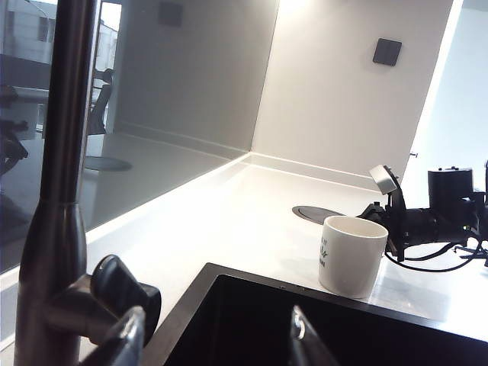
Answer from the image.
The mug at (353, 244) is at a depth of 0.463 metres.
The estimate for the length of the mug at (353, 244) is 0.122 metres.
